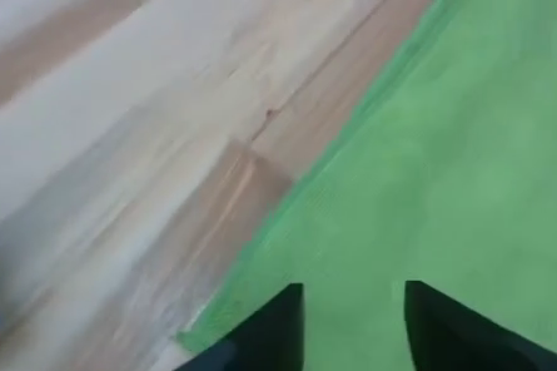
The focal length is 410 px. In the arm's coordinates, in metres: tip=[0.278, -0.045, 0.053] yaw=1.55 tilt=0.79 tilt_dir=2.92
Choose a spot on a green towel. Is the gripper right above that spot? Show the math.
Green towel: pixel (468, 193)
Going straight down, the gripper lands at: (312, 337)
Gap right in the picture ≈ 0.078 m
Gap up in the picture ≈ 0.071 m
Picture right, in the arm's axes = (cos(yaw), sin(yaw)) = (cos(1.55), sin(1.55)) = (0.021, 1.000)
Picture up, in the arm's axes = (-sin(yaw), cos(yaw)) = (-1.000, 0.021)
Move = gap right * picture right + gap up * picture up = 0.078 * (0.021, 1.000) + 0.071 * (-1.000, 0.021) = (-0.069, 0.079) m
Target = tip + move = (0.278, -0.045) + (-0.069, 0.079) = (0.209, 0.034) m
Length of the move = sqrt((-0.069)^2 + 0.079^2) = 0.105 m
Lined up (within 0.02 m)? 0.105 >= 0.02, so no
